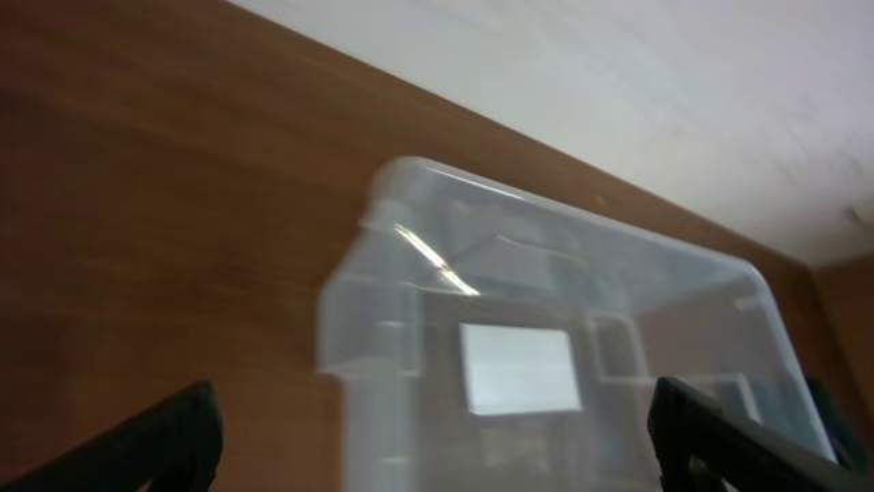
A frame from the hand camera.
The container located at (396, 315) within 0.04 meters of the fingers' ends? no
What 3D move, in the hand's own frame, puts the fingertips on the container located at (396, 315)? left by 0.017 meters, down by 0.034 meters and forward by 0.082 meters
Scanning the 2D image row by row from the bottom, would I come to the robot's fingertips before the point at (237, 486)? no
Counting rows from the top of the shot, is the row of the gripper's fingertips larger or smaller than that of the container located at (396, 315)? larger
